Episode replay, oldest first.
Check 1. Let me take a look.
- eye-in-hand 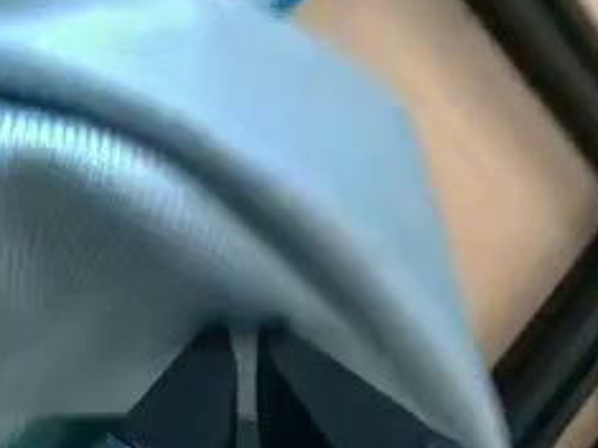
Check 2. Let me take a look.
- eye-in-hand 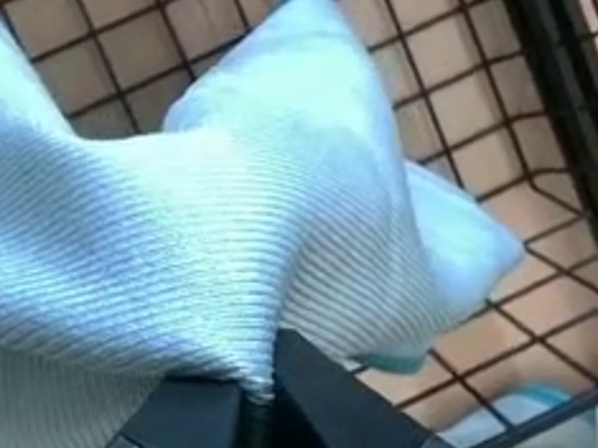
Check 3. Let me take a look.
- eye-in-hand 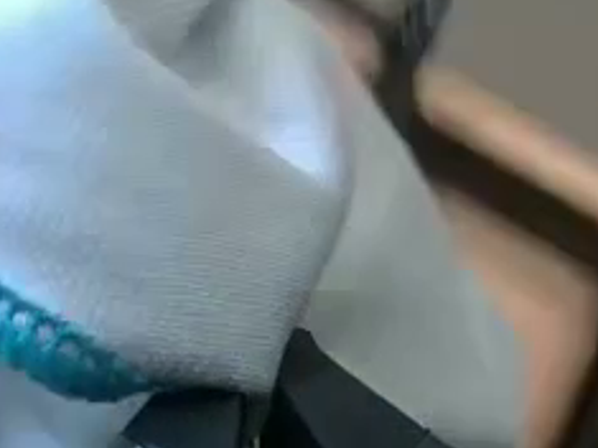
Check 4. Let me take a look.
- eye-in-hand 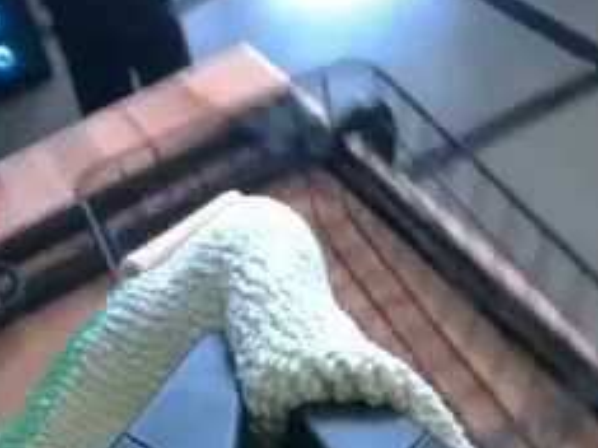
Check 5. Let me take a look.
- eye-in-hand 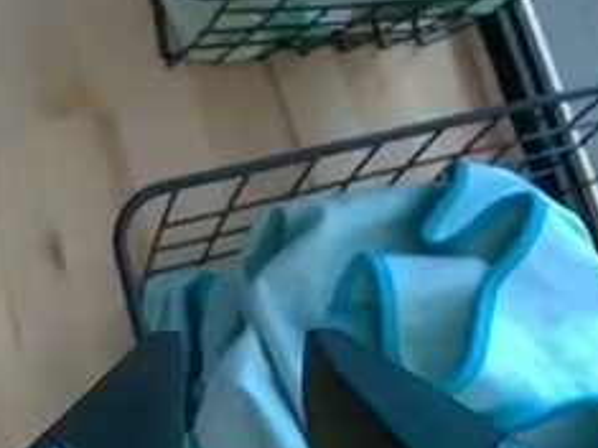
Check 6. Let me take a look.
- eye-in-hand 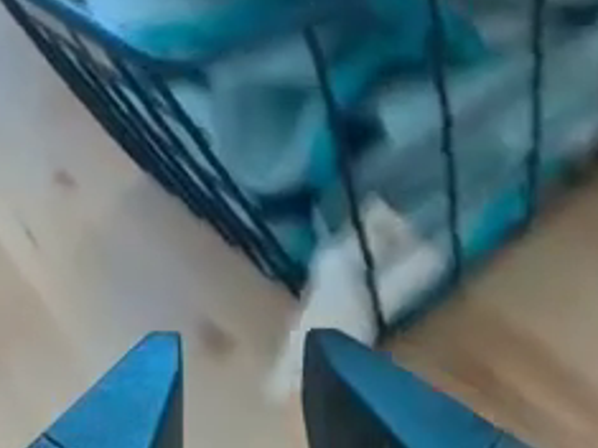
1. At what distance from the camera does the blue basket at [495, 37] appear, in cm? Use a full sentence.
As far as I can tell, the blue basket at [495, 37] is 19.7 centimeters from the camera.
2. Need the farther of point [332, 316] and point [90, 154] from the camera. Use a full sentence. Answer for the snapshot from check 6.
Between point [332, 316] and point [90, 154], the one lying at greater depth is point [90, 154].
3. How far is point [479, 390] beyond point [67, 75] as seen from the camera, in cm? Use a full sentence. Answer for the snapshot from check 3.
Depth-wise, point [479, 390] exceeds point [67, 75] by 6.4 centimeters.
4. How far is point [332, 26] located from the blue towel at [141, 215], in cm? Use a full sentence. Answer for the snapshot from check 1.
Between point [332, 26] and the blue towel at [141, 215], the distance is 15.4 centimeters.
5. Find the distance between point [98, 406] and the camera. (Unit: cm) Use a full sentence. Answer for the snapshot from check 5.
The distance between the lens and point [98, 406] is 7.9 centimeters.
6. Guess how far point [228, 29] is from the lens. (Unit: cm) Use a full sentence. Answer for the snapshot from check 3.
Point [228, 29] lies at roughly 11.6 centimeters from the camera.
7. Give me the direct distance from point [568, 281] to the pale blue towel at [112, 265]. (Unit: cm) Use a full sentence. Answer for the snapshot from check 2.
Between point [568, 281] and the pale blue towel at [112, 265], the distance is 30.8 centimeters.
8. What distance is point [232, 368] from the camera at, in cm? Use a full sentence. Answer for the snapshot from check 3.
Along the camera's viewing axis, point [232, 368] is 9.0 centimeters out.
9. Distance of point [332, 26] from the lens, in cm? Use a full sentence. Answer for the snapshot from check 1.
Point [332, 26] is at a depth of 23.9 centimeters.
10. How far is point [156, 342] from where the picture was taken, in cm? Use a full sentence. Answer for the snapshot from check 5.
The z-distance from the camera to point [156, 342] is 9.8 centimeters.
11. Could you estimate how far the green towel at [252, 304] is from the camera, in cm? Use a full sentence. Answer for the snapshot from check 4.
Looking through the camera, the green towel at [252, 304] is about 10.3 centimeters away.
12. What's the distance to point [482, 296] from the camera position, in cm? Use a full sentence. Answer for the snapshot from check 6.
Point [482, 296] appears at a camera distance of 25.2 centimeters.
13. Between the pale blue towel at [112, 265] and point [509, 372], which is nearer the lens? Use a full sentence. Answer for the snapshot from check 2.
When point [509, 372] and the pale blue towel at [112, 265] are compared by distance to the camera, the closer is the pale blue towel at [112, 265].
